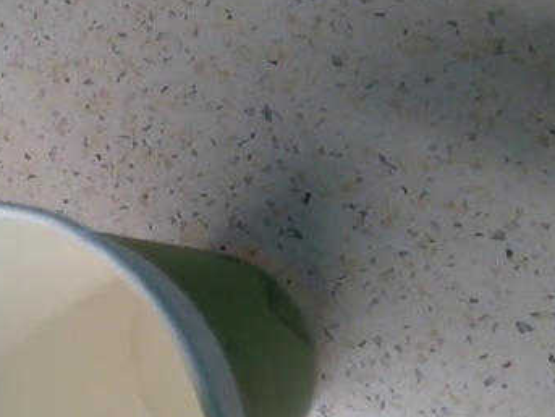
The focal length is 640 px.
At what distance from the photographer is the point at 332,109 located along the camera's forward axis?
196mm

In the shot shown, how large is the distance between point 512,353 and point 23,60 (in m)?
0.191

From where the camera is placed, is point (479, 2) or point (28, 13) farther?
point (28, 13)

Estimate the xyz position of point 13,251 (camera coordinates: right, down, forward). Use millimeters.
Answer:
(-52, 8, 121)

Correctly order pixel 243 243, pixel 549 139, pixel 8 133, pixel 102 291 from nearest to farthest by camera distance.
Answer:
1. pixel 102 291
2. pixel 549 139
3. pixel 243 243
4. pixel 8 133

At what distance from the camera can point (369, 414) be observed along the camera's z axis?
7.80 inches

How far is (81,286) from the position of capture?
14.8 centimetres

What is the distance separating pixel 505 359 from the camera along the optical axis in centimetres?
18.6

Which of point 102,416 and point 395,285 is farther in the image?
point 395,285

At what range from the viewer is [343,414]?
20.0cm

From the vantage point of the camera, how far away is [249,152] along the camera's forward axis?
0.669 ft

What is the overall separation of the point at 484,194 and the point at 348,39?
0.060m

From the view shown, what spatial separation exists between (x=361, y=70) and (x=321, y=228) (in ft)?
0.161

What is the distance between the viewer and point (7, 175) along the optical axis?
232mm

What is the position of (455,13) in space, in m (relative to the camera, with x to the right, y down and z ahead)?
(0.049, -0.055, 0.184)

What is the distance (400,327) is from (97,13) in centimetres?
14.5

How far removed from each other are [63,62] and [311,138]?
95mm

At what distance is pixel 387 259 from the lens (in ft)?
0.635

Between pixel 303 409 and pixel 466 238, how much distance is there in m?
0.070

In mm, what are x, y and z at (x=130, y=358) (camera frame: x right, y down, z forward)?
(-42, 43, 177)

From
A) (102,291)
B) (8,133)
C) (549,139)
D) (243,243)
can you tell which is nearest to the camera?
(102,291)

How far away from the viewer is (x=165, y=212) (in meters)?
0.213

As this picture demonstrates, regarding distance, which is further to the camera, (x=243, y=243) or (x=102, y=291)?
(x=243, y=243)
